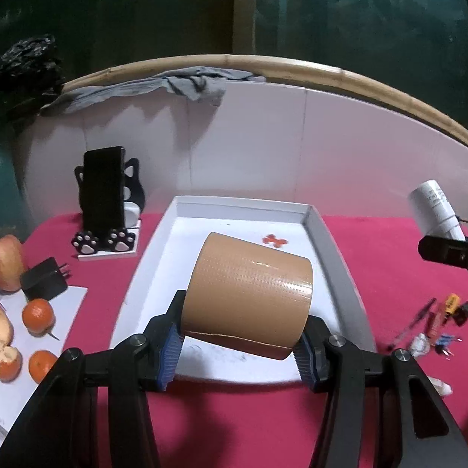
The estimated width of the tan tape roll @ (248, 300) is 1.9 inches.
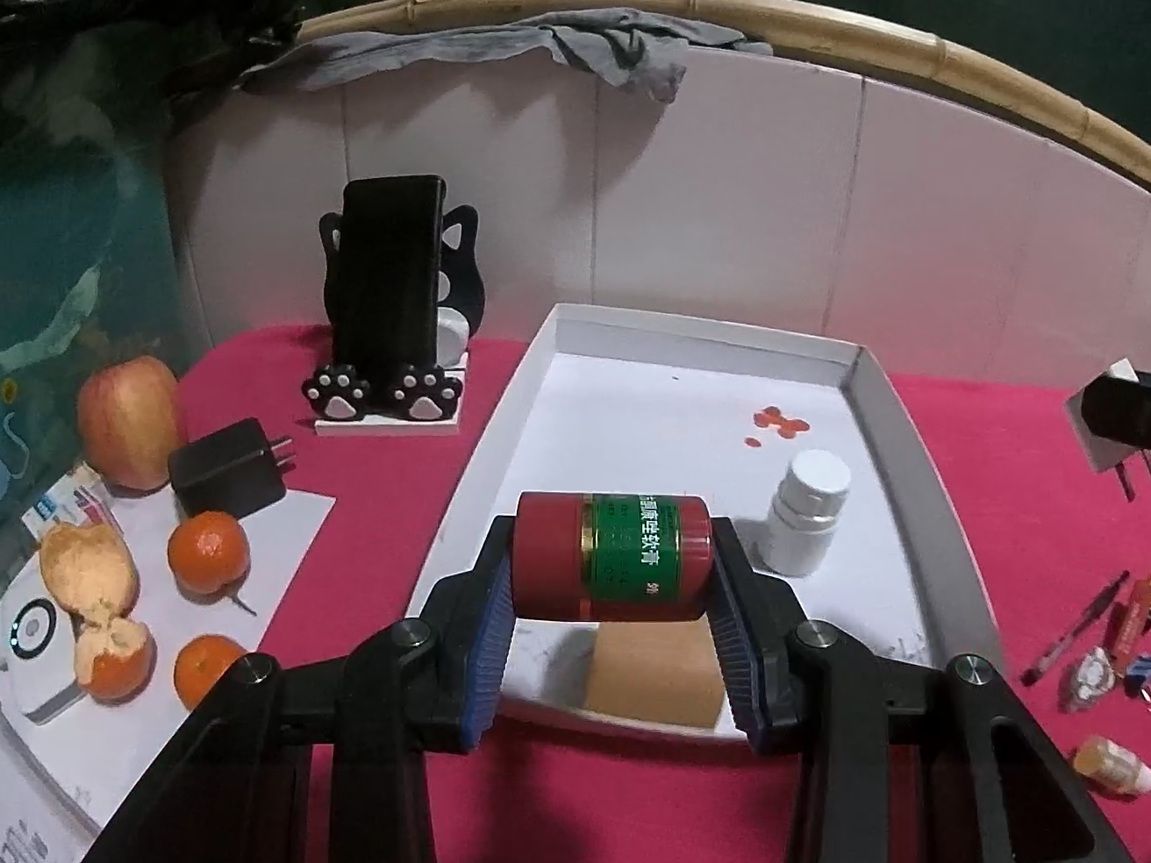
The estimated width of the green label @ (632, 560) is 0.7 inches.
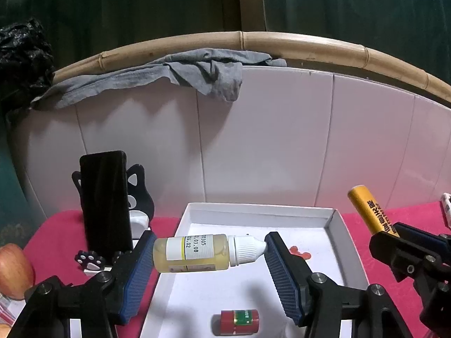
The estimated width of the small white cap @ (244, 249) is 0.5 inches.
